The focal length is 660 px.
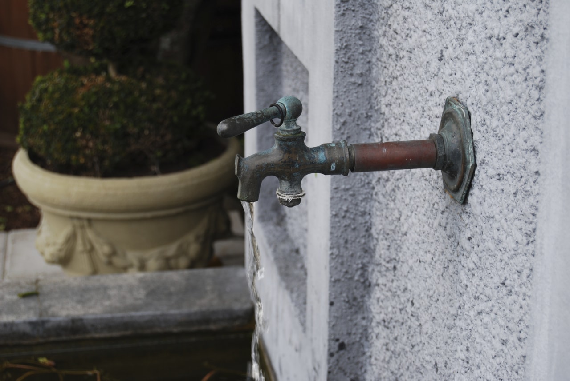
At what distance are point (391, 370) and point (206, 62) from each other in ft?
13.7

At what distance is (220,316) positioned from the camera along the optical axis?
261 centimetres

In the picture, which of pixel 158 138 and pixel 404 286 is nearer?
pixel 404 286

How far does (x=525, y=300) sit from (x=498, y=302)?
8cm

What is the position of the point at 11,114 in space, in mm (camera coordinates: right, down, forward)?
(-2467, -684, 5930)

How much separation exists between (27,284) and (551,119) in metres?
2.45

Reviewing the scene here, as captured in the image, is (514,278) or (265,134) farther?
(265,134)

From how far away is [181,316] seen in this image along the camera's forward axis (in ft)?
8.43

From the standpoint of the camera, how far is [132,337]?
101 inches

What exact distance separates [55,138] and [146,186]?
523 millimetres

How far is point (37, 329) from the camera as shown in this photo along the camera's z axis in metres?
2.50

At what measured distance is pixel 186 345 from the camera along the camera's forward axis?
2.61 metres

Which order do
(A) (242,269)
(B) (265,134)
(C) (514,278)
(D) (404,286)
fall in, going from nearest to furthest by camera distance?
(C) (514,278) → (D) (404,286) → (B) (265,134) → (A) (242,269)

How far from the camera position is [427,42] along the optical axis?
3.70 feet

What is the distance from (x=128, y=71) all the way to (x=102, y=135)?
49 centimetres

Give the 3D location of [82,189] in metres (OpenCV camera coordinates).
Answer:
(-0.95, -0.01, 3.07)

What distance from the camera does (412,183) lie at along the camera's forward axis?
4.20ft

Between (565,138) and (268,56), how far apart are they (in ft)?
5.77

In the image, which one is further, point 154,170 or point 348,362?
point 154,170

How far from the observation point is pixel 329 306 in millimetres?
1578

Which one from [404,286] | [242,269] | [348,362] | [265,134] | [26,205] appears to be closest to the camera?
[404,286]

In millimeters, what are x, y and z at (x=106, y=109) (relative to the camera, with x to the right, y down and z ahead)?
(-861, -393, 3170)

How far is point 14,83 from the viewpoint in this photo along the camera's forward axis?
229 inches
